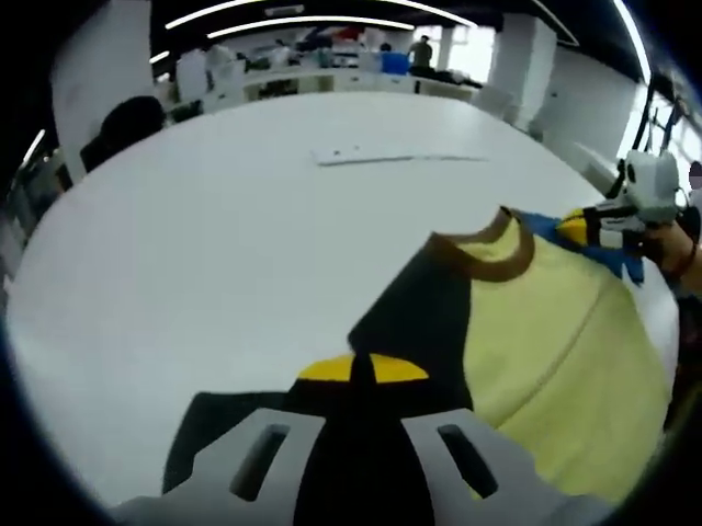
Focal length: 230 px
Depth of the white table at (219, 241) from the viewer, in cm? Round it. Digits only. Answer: 18
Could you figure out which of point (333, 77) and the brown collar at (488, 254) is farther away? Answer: point (333, 77)
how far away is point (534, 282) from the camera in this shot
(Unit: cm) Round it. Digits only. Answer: 16
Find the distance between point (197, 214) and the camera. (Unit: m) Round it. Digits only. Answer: 0.20
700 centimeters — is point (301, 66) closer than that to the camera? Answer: Yes
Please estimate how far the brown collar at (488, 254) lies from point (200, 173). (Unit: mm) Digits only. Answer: 372
